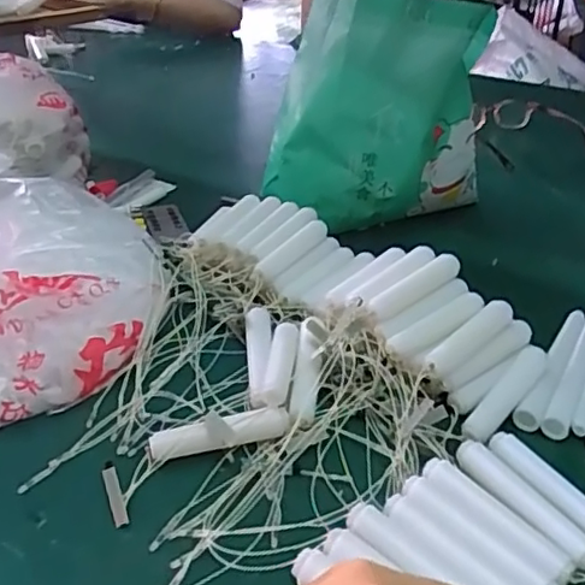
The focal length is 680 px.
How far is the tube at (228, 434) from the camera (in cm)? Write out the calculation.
Opposite edges: (148, 446), (289, 416)
Physical span ≈ 9.4 cm
Span in the image = √((289 - 148)² + (446 - 416)²) = 144 px
Distance = focal length × physical span / span in the image = 680 × 9.4 / 144 = 44.4 cm
